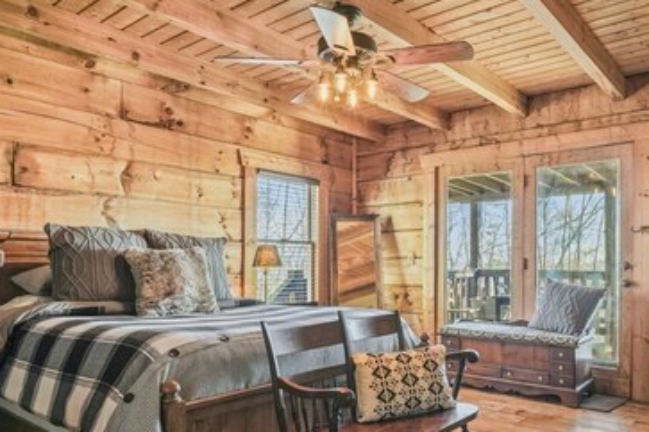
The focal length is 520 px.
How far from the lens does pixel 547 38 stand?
3.54m

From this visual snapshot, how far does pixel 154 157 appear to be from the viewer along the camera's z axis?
432cm

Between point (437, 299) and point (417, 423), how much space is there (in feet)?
10.6

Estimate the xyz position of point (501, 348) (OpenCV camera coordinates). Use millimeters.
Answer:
(1473, 1106, 4113)

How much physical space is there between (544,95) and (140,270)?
3647 mm

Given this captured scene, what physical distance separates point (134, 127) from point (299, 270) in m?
2.01

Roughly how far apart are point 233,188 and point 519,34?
2652mm

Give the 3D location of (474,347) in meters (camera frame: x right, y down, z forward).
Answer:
(1.30, 1.14, 4.31)

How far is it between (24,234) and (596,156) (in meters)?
4.28

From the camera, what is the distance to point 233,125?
4859mm

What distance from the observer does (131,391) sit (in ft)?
6.32

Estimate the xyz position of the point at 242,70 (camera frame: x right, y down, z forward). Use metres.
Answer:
(-0.64, -1.17, 4.50)

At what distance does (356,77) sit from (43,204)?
94.1 inches

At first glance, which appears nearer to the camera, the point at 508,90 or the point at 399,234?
the point at 508,90

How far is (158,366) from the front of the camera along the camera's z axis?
1921mm

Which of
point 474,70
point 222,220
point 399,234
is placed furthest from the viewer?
point 399,234

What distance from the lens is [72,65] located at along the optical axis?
3.97 meters

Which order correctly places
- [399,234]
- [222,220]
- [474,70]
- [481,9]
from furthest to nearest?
1. [399,234]
2. [222,220]
3. [474,70]
4. [481,9]

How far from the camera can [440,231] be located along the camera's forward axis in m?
5.25

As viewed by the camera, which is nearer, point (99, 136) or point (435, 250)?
point (99, 136)

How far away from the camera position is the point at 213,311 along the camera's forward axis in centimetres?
325

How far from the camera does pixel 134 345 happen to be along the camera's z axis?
2085 millimetres
